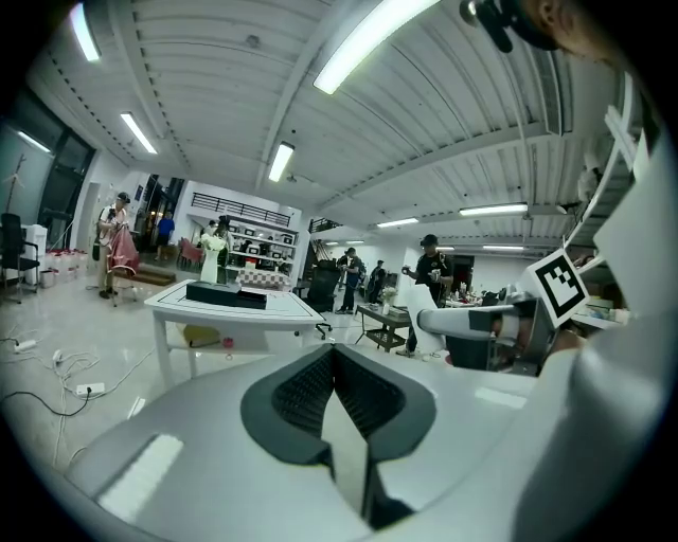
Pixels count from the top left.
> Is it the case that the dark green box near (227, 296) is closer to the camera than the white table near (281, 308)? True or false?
True
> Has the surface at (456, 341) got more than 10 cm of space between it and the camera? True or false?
True
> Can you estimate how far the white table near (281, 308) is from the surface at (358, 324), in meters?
2.784 m
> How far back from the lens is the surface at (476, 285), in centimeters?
512.3 cm
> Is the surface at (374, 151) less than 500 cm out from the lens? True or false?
True
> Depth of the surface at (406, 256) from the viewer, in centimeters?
549.7 cm
